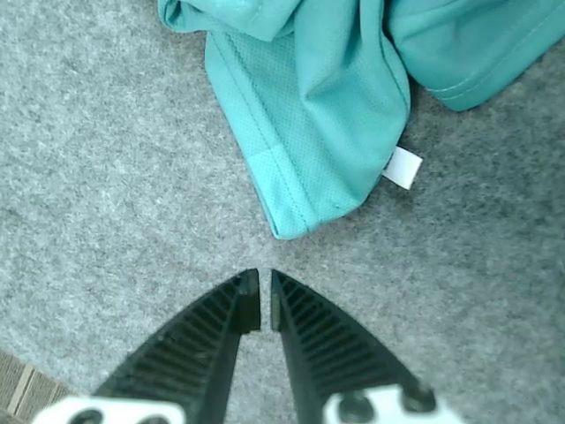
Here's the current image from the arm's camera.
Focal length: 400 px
From this vantage point, how far off is the small white label? Report lengths in inches. A rough figure will do. Answer in JSON.
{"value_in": 6}
Test: the small white label width greater than 1 inch? Answer in JSON.
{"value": false}
